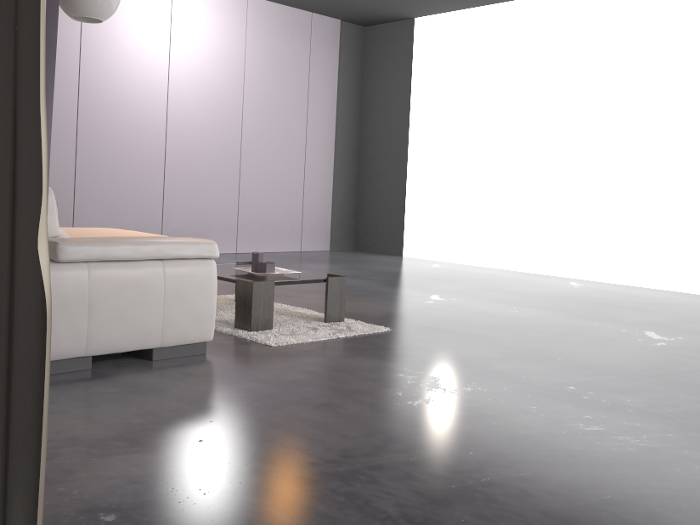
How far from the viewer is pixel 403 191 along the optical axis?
31.2ft

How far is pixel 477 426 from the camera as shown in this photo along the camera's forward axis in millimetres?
2658

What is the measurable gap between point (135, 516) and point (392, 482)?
2.26ft

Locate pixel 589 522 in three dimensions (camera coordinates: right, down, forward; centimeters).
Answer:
(59, 64, 193)

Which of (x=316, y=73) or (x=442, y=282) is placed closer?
(x=442, y=282)

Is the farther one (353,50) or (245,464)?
(353,50)

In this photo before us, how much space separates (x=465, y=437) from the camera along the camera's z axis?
8.30ft

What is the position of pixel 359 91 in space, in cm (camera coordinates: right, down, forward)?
(13, -229, 993)

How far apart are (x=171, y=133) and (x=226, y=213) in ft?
3.77

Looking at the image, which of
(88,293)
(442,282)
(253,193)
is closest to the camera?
(88,293)

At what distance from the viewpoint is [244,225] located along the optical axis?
8.80 m

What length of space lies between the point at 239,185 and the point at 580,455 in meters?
6.75

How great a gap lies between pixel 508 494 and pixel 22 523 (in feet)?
4.62

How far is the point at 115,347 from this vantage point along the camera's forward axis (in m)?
3.16

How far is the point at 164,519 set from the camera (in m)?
1.80

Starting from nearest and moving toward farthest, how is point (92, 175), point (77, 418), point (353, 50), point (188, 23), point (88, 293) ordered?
point (77, 418) < point (88, 293) < point (92, 175) < point (188, 23) < point (353, 50)

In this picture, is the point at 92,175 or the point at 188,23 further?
the point at 188,23

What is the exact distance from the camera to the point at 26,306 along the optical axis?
37.7 inches

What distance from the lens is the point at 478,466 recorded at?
227 centimetres

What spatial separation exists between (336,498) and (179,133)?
6.64 metres

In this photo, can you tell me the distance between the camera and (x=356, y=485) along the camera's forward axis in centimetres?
208

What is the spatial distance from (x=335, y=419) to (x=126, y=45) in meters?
6.01

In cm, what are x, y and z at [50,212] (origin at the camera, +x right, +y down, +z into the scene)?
(-128, -21, 316)
